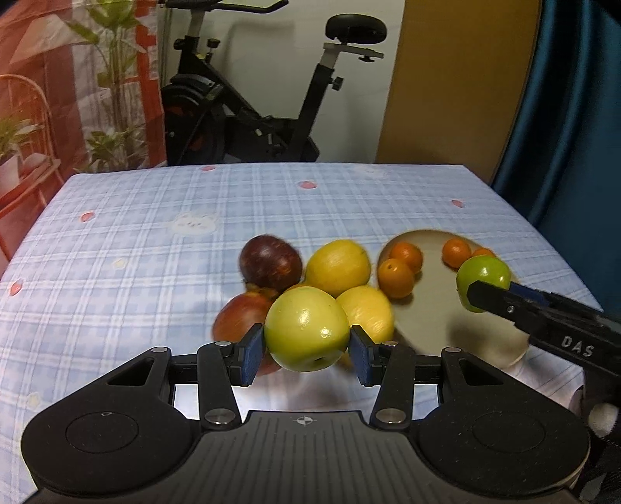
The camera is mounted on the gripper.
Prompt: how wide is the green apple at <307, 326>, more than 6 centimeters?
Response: No

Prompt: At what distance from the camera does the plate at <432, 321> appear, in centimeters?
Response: Close to 27.2 centimeters.

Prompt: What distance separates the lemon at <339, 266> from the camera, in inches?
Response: Close to 10.0 inches.

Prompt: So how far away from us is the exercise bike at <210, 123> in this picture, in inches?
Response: Its depth is about 42.4 inches.

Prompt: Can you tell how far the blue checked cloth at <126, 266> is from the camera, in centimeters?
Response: I'd say 29.3 centimeters.

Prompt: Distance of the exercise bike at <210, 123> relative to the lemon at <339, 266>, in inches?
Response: I'd say 43.2 inches.

